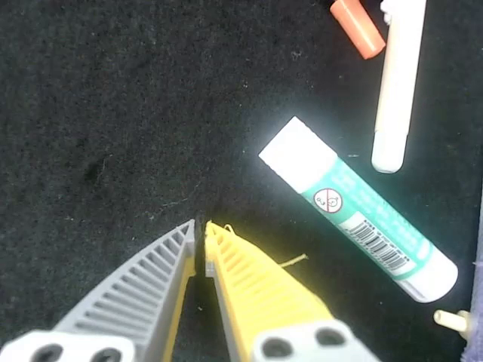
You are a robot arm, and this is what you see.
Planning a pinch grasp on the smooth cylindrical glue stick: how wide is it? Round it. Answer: 2 centimetres
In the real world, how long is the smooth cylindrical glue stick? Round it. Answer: 8 centimetres
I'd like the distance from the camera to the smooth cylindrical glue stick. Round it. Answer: 12 centimetres
